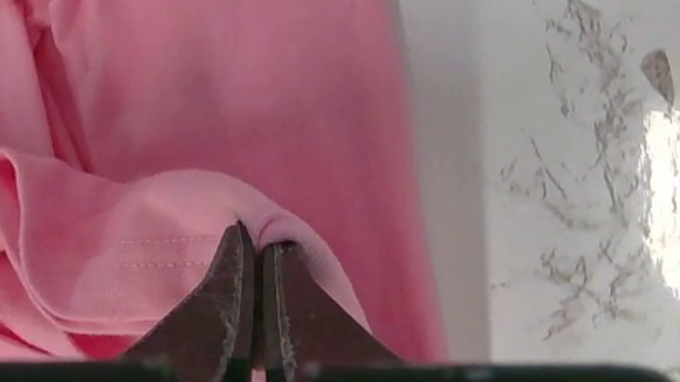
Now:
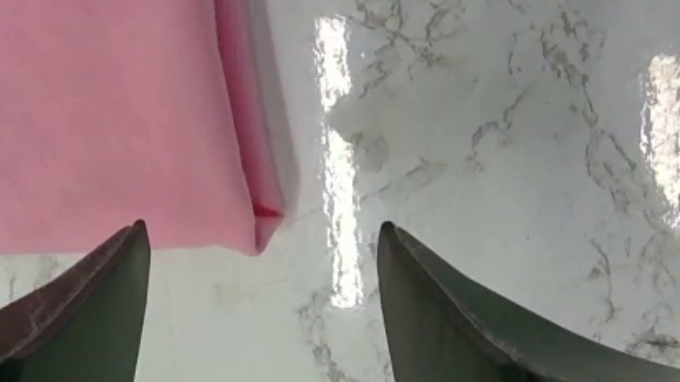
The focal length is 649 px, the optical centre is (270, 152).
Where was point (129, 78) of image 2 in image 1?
hidden
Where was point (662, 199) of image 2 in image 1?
out of view
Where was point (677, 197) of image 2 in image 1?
out of view
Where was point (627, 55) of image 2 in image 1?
out of view
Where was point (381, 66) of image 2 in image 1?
[565, 315]
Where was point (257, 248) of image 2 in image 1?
out of view
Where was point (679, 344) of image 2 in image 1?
out of view
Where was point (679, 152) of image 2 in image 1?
out of view
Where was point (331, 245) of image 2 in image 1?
out of view
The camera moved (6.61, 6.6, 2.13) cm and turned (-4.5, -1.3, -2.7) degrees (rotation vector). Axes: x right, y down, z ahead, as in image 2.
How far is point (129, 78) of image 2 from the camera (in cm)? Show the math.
Same point in image 1: hidden, so can't triangulate
Estimated depth ≈ 20.8 cm
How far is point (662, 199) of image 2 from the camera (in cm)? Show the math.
Same point in image 1: out of view, so can't triangulate
Estimated depth ≈ 16.7 cm
